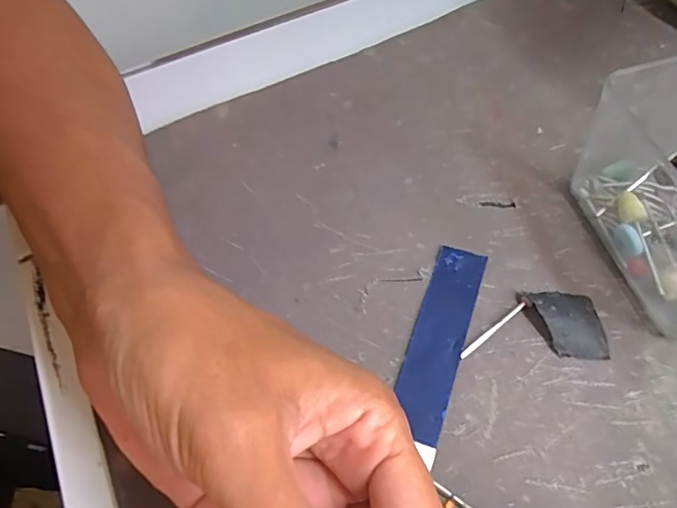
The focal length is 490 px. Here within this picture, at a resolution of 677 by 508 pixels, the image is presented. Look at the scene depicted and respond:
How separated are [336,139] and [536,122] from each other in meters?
0.104

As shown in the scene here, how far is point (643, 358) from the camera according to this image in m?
0.195

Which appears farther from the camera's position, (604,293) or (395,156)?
(395,156)

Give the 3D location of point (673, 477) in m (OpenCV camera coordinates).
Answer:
(0.118, 0.079, 0.174)

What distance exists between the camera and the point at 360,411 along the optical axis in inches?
5.62

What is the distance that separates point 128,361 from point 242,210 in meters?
0.120

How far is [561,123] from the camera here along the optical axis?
25.7 centimetres

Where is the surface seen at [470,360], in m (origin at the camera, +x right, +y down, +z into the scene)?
(0.053, 0.042, 0.197)

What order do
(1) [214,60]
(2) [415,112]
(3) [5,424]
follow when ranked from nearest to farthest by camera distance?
(2) [415,112] → (1) [214,60] → (3) [5,424]

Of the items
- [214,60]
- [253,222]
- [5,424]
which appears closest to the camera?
[253,222]

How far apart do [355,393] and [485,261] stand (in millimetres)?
101

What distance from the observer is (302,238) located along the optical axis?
0.751 feet

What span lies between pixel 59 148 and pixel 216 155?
84 millimetres

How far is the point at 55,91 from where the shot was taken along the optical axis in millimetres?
200

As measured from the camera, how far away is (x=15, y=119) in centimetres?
19.5

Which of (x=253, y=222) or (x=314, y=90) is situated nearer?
(x=253, y=222)

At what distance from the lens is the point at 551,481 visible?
175mm

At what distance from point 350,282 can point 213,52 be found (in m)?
0.183

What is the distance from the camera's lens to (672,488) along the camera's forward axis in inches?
6.77

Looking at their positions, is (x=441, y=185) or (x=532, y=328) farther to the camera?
(x=441, y=185)

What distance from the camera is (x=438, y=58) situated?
0.282 m

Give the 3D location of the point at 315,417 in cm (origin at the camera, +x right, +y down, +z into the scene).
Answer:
(-0.6, 4.6, 13.9)

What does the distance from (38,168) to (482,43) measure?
0.241 m
